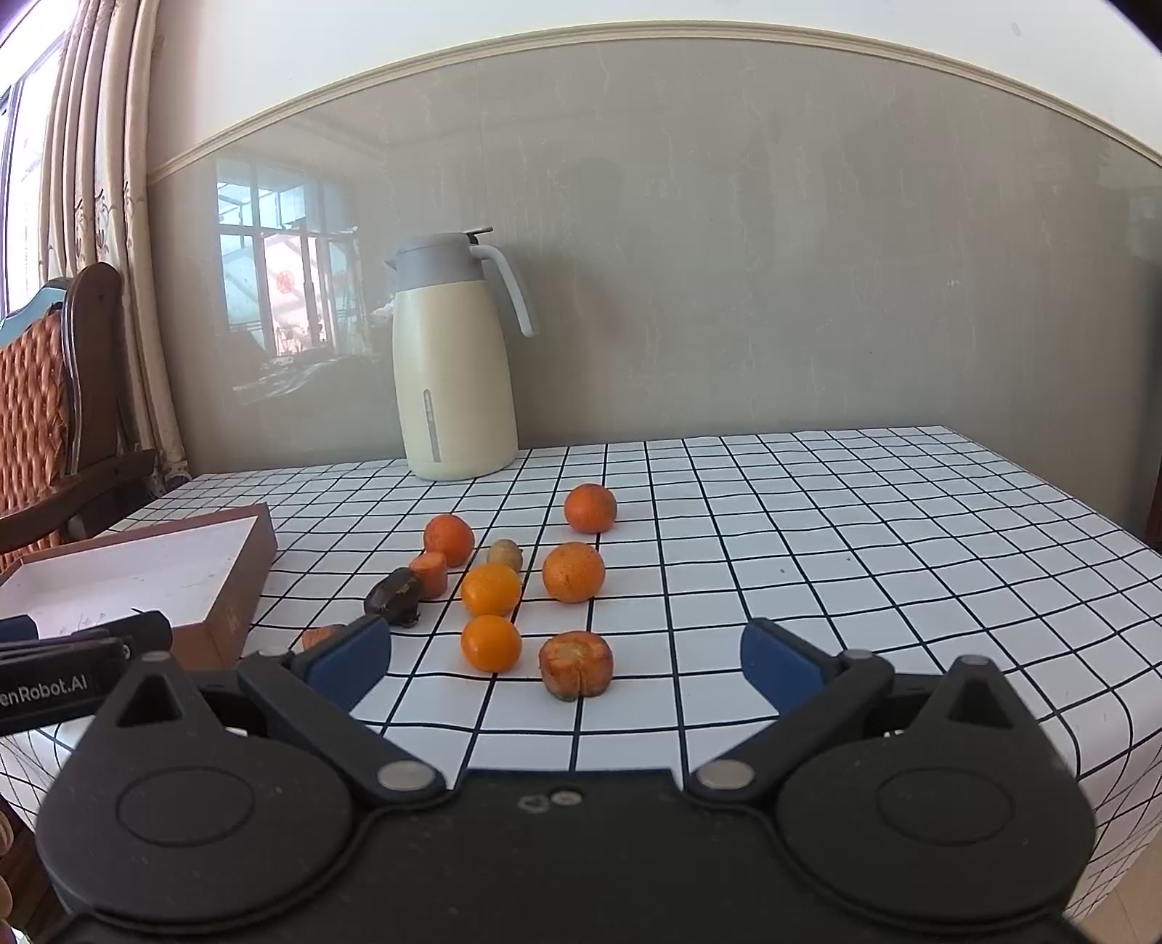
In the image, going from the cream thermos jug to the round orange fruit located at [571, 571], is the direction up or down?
down
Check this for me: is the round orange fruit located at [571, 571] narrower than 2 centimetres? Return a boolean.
False
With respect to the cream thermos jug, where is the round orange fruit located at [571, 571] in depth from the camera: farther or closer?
closer
